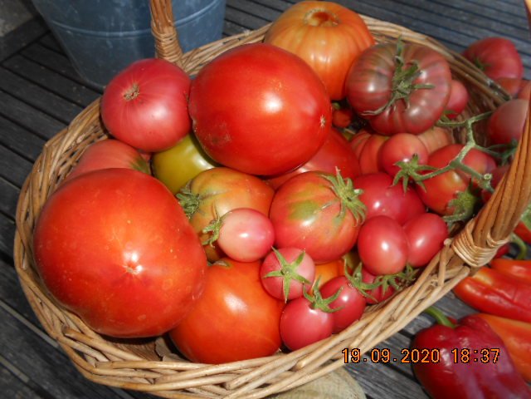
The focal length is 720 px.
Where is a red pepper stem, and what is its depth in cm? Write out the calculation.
Location: (439, 317)
Endpoints: (427, 308), (455, 327)
Span in the image = sqrt((455 - 427)**2 + (327 - 308)**2) = 34 px
Actual span ~ 2.6 cm
Distance = focal length * actual span / span in the image = 720 * 2.6 / 34 = 55.1 cm
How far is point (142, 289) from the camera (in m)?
0.42
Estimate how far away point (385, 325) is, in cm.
45.1
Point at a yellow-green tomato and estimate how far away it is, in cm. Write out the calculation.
Location: (181, 163)
Endpoints: (156, 177), (202, 150)
Span in the image = sqrt((202 - 156)**2 + (177 - 150)**2) = 53 px
Actual span ~ 3.8 cm
Distance = focal length * actual span / span in the image = 720 * 3.8 / 53 = 51.6 cm
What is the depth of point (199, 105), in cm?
47.4
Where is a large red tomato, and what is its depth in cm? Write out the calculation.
Location: (119, 253)
Endpoints: (57, 190), (183, 315)
Span in the image = sqrt((183 - 57)**2 + (315 - 190)**2) = 177 px
Actual span ~ 10.3 cm
Distance = focal length * actual span / span in the image = 720 * 10.3 / 177 = 41.9 cm
